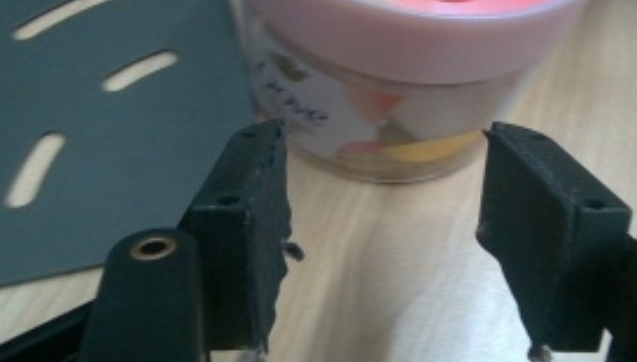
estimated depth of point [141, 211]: 15 cm
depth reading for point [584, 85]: 18 cm
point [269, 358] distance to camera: 13 cm
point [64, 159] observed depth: 16 cm
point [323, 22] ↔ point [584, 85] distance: 12 cm
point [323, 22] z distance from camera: 11 cm
